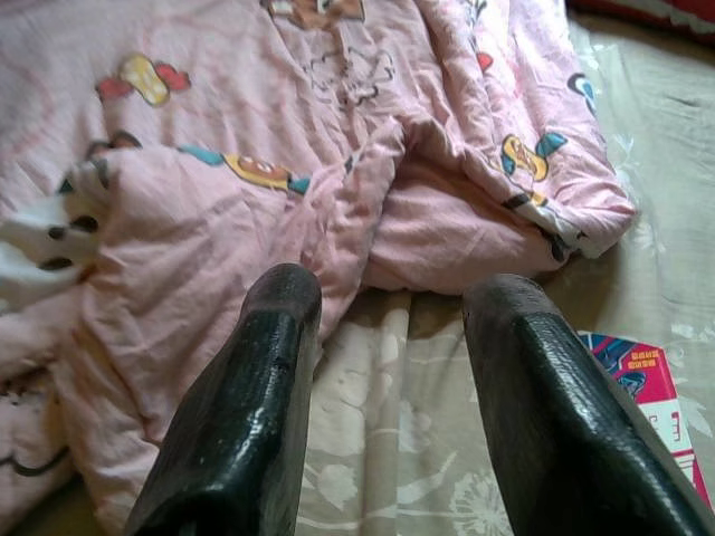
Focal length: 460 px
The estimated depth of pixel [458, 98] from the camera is 0.59 m.
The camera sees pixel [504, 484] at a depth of 0.08 m.
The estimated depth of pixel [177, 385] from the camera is 0.30 m.
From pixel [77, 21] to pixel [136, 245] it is 0.42 m.
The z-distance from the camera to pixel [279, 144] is 0.50 m.
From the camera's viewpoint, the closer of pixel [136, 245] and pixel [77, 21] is pixel [136, 245].
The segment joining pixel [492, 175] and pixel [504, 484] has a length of 0.37 m.
